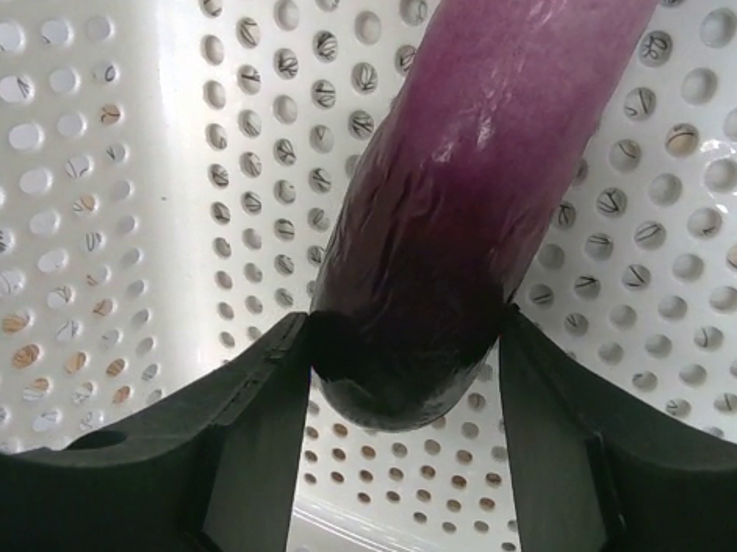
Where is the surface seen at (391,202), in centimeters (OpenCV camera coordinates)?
(0.4, -1.3, 11.1)

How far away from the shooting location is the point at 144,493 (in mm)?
56

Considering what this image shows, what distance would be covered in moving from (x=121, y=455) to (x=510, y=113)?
0.244 ft

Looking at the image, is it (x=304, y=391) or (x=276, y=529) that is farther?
(x=304, y=391)

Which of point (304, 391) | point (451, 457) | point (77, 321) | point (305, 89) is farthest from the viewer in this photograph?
point (451, 457)

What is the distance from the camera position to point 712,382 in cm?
15.4

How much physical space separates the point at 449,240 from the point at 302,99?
0.068m

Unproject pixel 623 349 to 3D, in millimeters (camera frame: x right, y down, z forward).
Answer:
(67, 19, 158)

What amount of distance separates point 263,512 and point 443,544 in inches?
5.62

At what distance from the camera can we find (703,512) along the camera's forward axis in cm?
4.7

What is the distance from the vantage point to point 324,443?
0.713ft

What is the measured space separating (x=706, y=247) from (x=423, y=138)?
79mm

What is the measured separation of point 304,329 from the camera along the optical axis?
0.133 metres

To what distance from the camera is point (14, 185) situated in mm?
152

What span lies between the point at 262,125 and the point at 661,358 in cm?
12.2

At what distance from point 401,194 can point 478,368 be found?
48mm

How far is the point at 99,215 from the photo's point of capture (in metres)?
0.175

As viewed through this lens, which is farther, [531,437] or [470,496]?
[470,496]

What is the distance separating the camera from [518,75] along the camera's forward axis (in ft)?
0.315

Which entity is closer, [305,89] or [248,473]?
[248,473]

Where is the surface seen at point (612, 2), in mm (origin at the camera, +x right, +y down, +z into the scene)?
(38, -43, 92)

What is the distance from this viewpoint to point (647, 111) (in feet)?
0.424

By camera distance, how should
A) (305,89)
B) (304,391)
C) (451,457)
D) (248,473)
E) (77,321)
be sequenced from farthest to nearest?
(451,457)
(77,321)
(305,89)
(304,391)
(248,473)
